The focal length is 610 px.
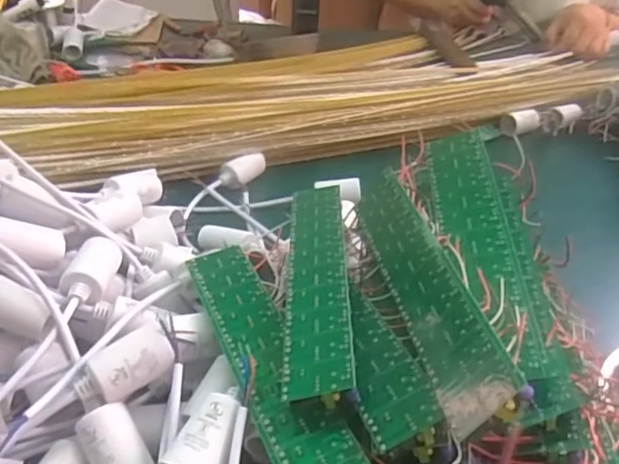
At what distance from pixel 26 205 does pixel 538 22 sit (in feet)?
3.02

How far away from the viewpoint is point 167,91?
2.453 feet

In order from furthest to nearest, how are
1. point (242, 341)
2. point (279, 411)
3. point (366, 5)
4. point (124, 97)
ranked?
point (366, 5), point (124, 97), point (242, 341), point (279, 411)

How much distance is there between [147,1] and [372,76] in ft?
4.19

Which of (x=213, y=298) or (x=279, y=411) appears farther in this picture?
(x=213, y=298)

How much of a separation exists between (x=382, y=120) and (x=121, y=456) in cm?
49.0

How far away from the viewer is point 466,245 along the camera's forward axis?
13.65 inches

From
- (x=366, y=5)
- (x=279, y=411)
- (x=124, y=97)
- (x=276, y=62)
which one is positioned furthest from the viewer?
(x=366, y=5)

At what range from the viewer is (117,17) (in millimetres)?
1009

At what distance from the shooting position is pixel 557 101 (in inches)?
29.12

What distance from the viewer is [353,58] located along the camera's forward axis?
896mm

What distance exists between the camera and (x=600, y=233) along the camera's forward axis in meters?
0.58

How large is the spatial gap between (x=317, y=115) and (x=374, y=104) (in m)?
0.07

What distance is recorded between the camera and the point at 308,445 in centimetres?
28.5

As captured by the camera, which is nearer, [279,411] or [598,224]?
[279,411]

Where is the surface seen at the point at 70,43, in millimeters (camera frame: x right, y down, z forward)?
(-343, -270, 882)

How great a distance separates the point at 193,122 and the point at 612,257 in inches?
16.90

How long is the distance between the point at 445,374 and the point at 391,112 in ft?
1.56

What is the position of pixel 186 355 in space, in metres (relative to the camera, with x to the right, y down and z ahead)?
(-0.071, 0.072, 0.357)

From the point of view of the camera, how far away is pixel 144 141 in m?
0.61

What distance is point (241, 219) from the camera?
0.56 metres

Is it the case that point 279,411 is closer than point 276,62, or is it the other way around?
point 279,411

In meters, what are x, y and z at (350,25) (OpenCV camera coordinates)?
(0.187, -0.935, 2.778)
